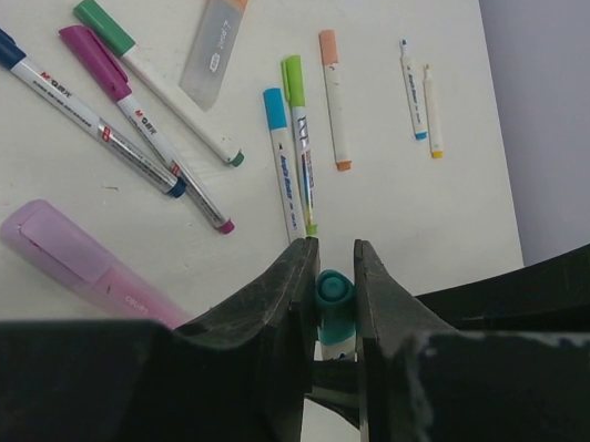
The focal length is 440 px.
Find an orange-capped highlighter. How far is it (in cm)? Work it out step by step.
Location: (203, 75)
Edges: (201, 23), (235, 34)
Span in the image = sqrt((235 - 201)**2 + (34 - 23)**2) = 36 px
True span ~ 2.2 cm
Distance from the camera = focal length * true span / span in the image = 440 * 2.2 / 36 = 26.9 cm
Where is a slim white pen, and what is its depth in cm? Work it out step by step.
Location: (328, 48)
Edges: (326, 30), (344, 169)
Span in the image = sqrt((344 - 326)**2 + (169 - 30)**2) = 140 px
True span ~ 12.1 cm
Distance from the camera = focal length * true span / span in the image = 440 * 12.1 / 140 = 38.0 cm
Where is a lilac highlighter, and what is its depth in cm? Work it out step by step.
Location: (38, 230)
Edges: (78, 295), (110, 254)
Span in the image = sqrt((110 - 78)**2 + (295 - 254)**2) = 52 px
True span ~ 2.4 cm
Distance from the camera = focal length * true span / span in the image = 440 * 2.4 / 52 = 20.3 cm
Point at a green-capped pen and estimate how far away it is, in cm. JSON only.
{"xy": [292, 70], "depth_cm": 33.5}
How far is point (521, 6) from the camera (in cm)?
69.0
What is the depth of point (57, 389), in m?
0.032
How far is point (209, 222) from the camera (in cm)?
27.4
